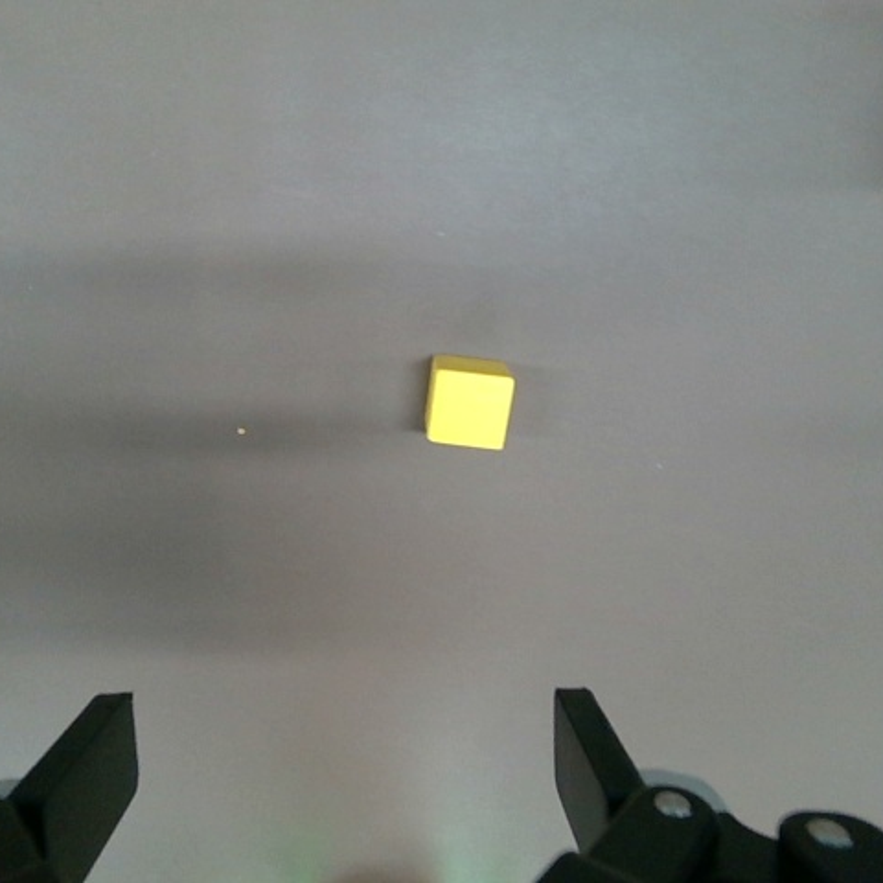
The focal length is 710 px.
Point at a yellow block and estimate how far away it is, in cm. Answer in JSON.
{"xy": [471, 390], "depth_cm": 44.8}
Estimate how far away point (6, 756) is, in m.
0.606
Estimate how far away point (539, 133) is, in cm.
43.9
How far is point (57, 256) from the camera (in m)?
0.469
